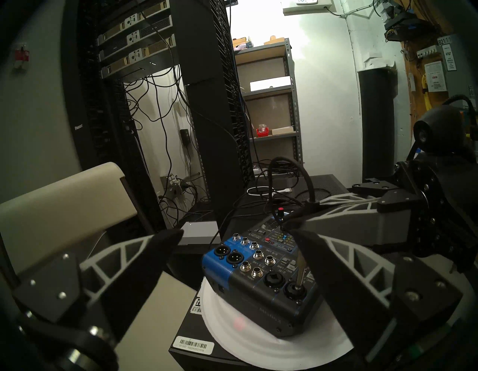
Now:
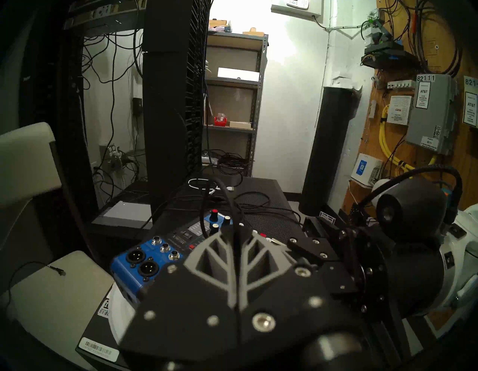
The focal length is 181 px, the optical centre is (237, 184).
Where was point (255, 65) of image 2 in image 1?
[283, 70]
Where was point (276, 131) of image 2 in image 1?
[320, 128]
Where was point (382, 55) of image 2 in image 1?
[402, 27]
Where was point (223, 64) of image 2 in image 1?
[253, 77]
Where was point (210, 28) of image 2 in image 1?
[234, 49]
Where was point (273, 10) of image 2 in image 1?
[285, 14]
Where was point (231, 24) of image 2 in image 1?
[251, 39]
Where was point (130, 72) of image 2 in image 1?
[173, 108]
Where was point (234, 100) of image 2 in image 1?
[271, 108]
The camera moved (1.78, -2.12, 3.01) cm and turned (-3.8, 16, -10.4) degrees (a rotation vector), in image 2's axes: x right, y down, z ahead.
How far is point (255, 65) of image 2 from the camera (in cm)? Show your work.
In image 1: (283, 70)
Lens distortion: too large to triangulate
Estimated depth ≈ 155.4 cm
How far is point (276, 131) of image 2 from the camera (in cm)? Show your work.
In image 1: (320, 128)
Lens distortion: small
Corrected for the turn = (320, 128) rotated by (3.8, -16, 10.4) degrees = (275, 131)
Shift in x = 275 − 276 = -1 px, too small to triangulate
Estimated depth ≈ 179.7 cm
